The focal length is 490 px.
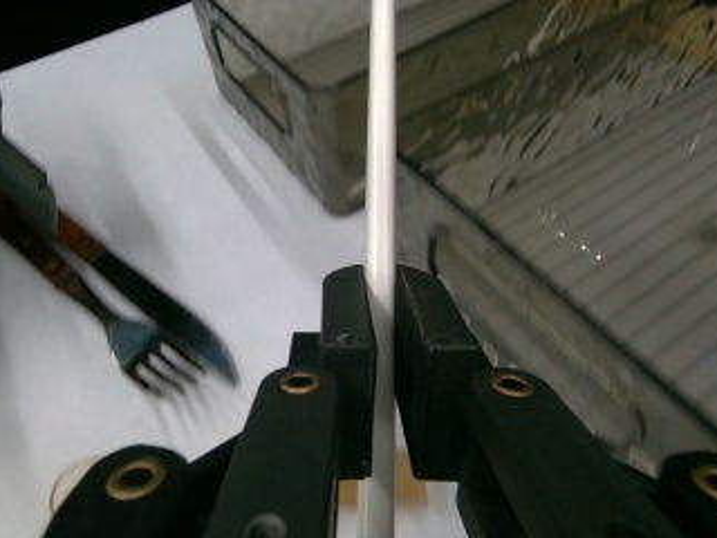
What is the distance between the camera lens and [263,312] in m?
0.218

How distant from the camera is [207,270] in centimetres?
23.5

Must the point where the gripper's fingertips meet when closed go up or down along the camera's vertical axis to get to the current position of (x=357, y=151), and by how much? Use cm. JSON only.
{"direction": "up", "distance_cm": 6.2}

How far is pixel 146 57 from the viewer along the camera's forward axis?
35.7cm

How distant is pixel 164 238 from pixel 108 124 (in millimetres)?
120

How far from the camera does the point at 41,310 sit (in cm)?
22.6

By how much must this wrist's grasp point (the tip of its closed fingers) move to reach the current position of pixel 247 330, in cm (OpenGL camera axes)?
(-5.1, -1.9, -10.1)

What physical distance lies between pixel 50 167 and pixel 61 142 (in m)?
0.023

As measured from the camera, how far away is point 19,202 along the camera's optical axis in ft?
0.629

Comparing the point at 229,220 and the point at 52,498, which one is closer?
the point at 52,498

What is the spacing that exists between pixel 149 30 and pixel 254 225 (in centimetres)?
24.4

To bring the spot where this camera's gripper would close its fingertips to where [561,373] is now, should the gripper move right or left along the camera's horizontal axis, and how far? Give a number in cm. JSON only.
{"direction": "right", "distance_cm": 5.7}

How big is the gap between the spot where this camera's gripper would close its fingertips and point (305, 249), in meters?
0.130

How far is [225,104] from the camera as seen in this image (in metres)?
0.314

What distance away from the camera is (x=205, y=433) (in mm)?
186

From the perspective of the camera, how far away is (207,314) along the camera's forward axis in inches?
8.64

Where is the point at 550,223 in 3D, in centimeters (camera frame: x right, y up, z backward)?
(9.1, 2.2, -23.9)

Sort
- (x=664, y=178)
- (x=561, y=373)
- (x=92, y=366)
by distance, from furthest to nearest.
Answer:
(x=664, y=178) → (x=92, y=366) → (x=561, y=373)

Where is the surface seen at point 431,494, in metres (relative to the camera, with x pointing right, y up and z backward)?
(0.025, -0.079, -0.170)

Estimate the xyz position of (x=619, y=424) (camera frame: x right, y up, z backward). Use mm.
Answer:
(70, -42, -135)

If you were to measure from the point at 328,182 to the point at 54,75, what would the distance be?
0.267 meters

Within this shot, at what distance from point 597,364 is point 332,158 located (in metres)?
0.138

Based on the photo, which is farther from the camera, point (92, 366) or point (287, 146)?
point (287, 146)

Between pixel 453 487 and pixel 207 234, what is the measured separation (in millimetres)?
166

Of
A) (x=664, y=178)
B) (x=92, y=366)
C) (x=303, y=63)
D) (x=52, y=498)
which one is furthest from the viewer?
(x=303, y=63)

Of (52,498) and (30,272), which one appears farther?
(30,272)

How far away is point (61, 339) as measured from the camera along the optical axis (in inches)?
8.50
